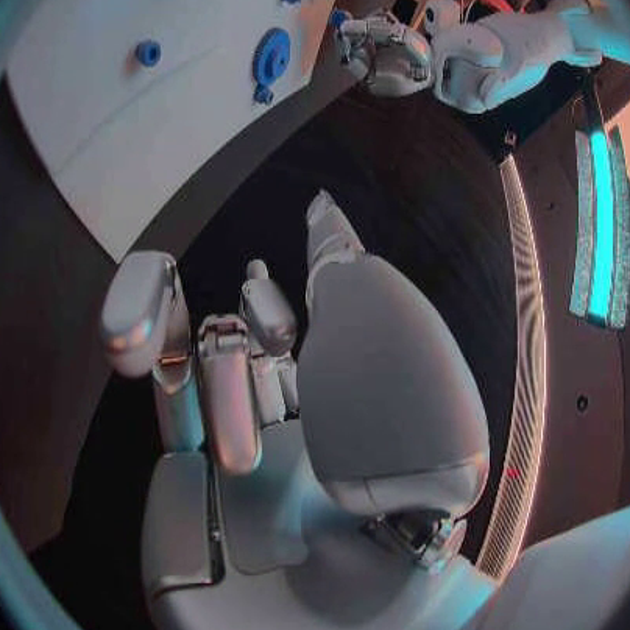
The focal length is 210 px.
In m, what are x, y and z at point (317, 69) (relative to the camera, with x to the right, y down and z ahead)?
(0.002, -0.387, 0.299)

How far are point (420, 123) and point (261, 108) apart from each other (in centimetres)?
149.0

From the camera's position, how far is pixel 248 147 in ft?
0.97

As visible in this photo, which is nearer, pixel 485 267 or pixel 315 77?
pixel 315 77

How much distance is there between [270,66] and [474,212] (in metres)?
1.49

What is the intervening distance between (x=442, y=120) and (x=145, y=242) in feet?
6.84

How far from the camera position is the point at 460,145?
1.26 metres

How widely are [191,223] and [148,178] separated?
0.13m

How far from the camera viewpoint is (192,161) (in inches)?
7.45

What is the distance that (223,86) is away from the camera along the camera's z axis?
155mm

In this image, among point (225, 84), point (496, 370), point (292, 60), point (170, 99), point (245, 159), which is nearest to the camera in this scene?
point (170, 99)

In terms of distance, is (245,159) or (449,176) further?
(449,176)

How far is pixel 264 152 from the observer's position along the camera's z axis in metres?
0.36

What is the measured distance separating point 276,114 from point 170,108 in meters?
0.24

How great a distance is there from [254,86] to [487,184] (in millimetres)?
1972

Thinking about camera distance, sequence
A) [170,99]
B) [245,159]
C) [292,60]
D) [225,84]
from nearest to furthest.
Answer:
[170,99] → [225,84] → [292,60] → [245,159]

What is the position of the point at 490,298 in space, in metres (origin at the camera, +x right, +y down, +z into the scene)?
(1.032, -0.056, 0.974)

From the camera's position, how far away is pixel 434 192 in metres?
0.99

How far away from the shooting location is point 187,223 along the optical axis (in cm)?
26.1

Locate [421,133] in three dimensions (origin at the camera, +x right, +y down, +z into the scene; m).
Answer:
(0.738, -0.992, 1.109)

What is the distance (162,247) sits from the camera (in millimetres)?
231

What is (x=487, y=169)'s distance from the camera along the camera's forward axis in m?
1.33
